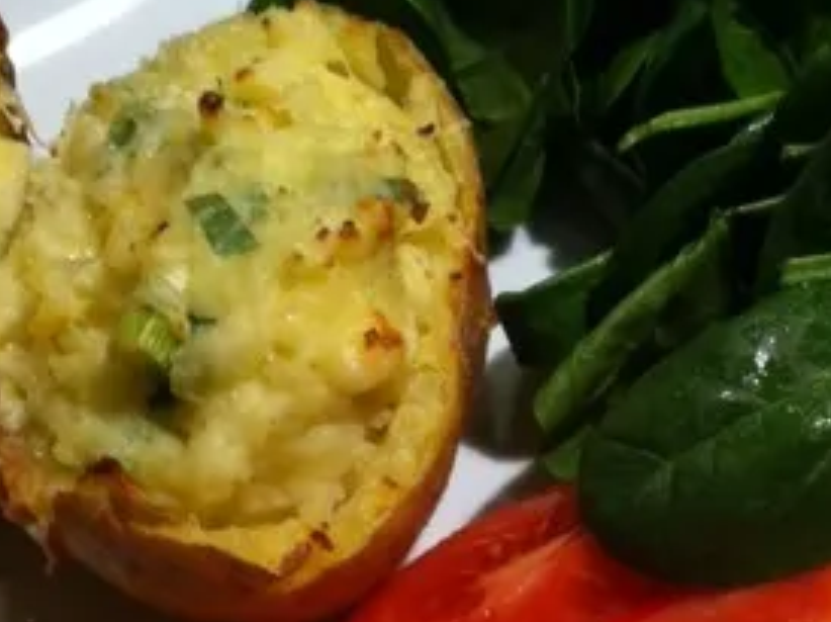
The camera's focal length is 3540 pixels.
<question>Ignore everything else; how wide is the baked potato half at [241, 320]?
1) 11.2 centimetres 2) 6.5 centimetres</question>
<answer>2</answer>
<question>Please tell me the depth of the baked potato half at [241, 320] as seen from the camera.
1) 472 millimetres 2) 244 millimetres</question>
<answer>1</answer>
